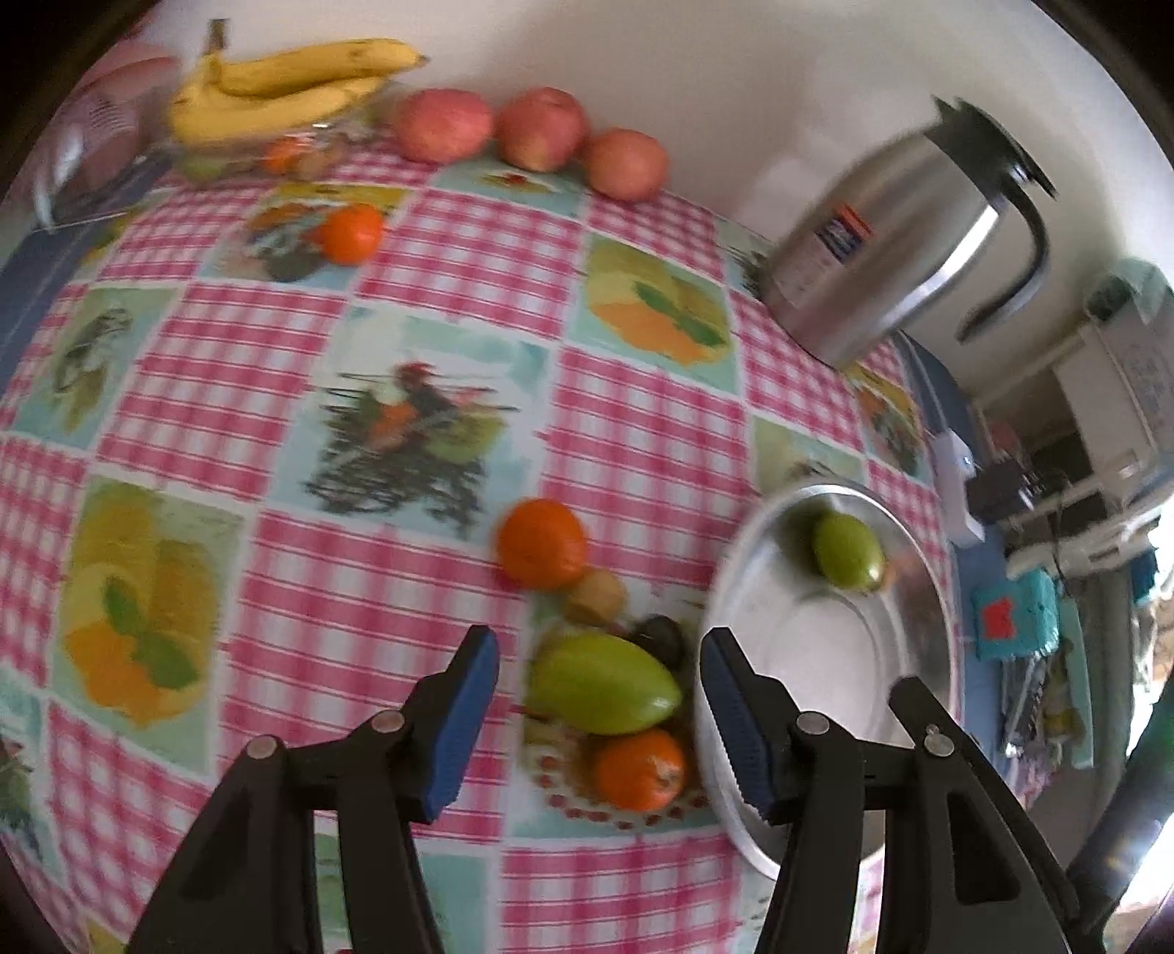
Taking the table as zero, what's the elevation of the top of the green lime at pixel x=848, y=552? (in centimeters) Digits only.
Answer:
3
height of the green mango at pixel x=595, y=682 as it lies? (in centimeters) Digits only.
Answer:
3
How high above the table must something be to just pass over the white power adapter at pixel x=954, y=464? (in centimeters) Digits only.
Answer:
3
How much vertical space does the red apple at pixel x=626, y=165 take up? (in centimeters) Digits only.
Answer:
5
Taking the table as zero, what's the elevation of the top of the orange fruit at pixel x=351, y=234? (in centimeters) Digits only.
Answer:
3
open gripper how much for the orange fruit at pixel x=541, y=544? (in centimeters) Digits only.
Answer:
3
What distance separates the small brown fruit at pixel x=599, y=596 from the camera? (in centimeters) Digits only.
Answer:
17
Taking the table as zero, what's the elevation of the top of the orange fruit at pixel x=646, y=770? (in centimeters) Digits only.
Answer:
3
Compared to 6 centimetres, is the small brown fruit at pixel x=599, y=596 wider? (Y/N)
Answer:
N
